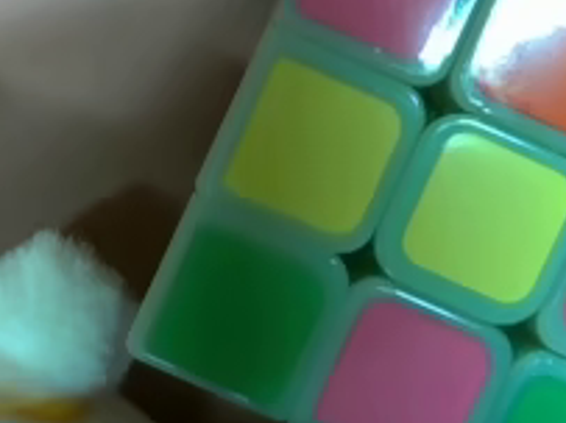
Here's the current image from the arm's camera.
**Question:** Identify whichever of the spot at pixel (408,410) and the spot at pixel (48,57) lies farther from the camera. Reply in plain English.
**Answer:** Looks like the spot at pixel (48,57).

**Question:** Find the distance between the spot at pixel (177,165) and the camera. Reply in plain English.
**Answer:** The depth is 0.151 metres.

**Question:** camera to the spot at pixel (377,379) distance pls
Reply in plain English.
**Answer:** It's roughly 0.096 metres from the lens.

**Question:** Depth estimate for the spot at pixel (218,12), please. Reply in plain English.
**Answer:** Depth: 0.149 metres.

